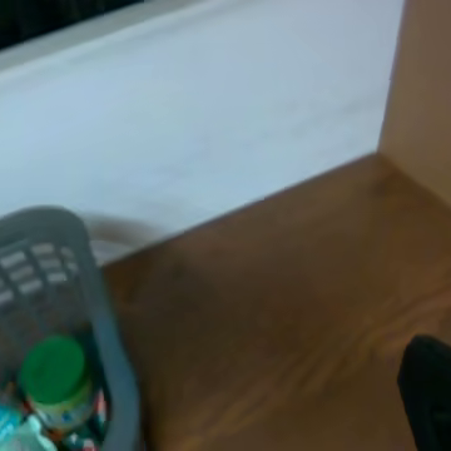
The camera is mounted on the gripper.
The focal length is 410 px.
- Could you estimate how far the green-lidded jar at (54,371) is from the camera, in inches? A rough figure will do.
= 16
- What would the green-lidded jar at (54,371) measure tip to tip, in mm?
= 98
